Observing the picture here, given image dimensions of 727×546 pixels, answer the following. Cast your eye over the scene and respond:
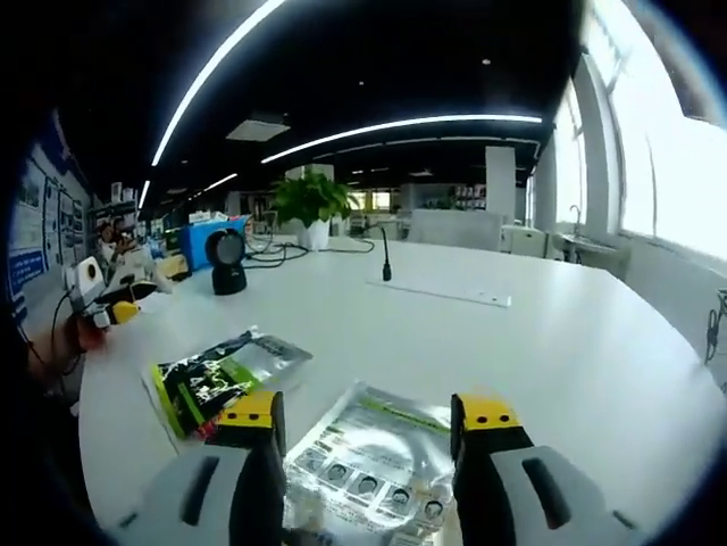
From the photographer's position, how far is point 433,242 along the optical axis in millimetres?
1114

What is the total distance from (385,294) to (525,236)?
2.613 m

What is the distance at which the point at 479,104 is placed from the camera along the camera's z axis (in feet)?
8.911

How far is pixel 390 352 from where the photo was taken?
26.6cm

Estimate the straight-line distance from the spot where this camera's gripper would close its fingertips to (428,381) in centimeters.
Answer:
10.2

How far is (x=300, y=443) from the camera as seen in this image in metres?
0.141

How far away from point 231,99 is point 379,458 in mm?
4034

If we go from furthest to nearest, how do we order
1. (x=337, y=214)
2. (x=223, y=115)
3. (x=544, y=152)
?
(x=544, y=152) → (x=223, y=115) → (x=337, y=214)

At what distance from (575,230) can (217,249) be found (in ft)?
9.599

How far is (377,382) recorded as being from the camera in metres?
0.214

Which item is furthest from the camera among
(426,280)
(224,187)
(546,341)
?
(224,187)

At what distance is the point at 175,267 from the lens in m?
0.567

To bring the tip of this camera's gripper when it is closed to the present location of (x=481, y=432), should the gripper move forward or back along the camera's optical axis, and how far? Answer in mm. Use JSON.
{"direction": "back", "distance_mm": 60}

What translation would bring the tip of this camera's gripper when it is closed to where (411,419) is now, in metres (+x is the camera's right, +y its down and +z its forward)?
(0.015, 0.052, 0.038)

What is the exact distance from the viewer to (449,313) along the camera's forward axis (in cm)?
36.0

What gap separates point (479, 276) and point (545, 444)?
1.523ft

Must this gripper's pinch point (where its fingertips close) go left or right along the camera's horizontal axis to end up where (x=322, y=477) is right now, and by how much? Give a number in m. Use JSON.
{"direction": "left", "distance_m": 0.047}

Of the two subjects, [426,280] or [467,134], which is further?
[467,134]

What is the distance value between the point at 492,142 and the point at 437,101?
204.3 cm

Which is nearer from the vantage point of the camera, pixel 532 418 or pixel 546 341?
pixel 532 418

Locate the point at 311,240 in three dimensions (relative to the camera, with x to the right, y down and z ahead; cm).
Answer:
(-26.6, -16.4, 93.9)

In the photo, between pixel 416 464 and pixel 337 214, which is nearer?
pixel 416 464

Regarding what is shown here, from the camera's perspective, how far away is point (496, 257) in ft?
2.555

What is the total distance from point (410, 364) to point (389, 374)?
0.094 feet

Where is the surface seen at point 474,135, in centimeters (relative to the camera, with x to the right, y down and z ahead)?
(199.5, -301.0, 405.6)

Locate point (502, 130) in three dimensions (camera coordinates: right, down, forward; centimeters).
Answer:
(244.3, -295.8, 358.2)

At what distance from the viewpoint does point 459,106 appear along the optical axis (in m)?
2.911
